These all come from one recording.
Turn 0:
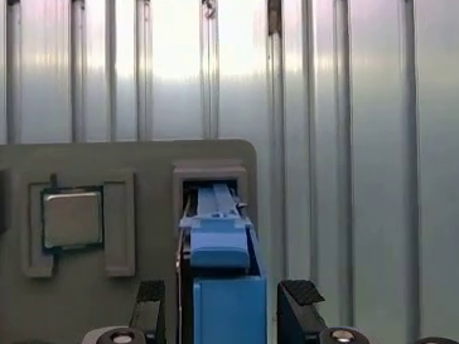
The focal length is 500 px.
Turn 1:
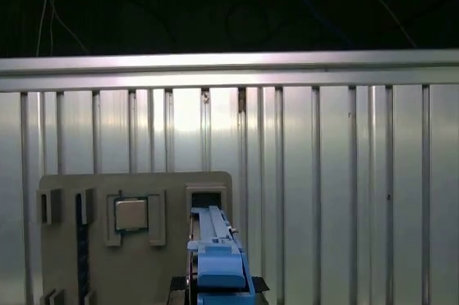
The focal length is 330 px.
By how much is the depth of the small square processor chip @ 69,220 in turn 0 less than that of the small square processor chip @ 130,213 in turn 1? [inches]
2
